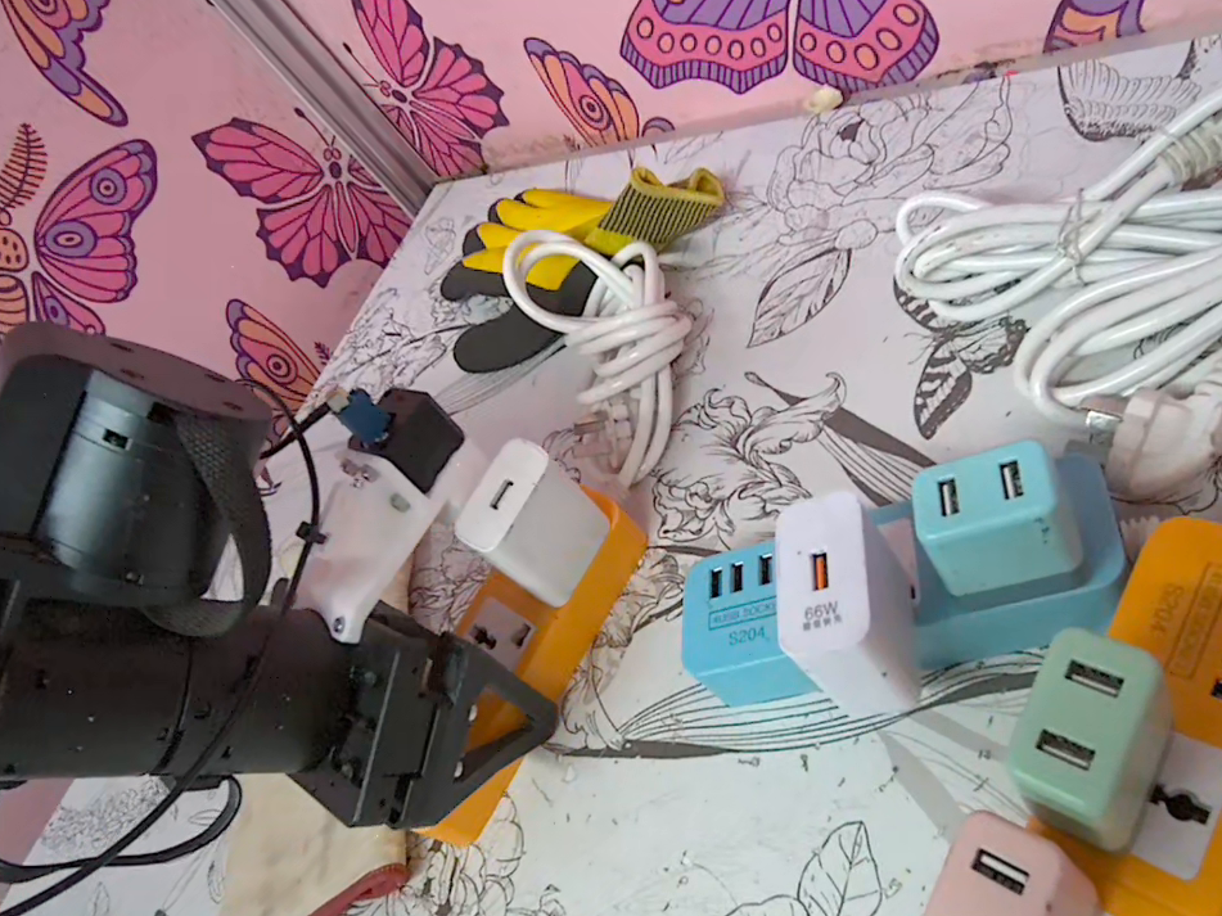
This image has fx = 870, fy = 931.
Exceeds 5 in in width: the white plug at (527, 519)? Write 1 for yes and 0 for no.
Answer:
0
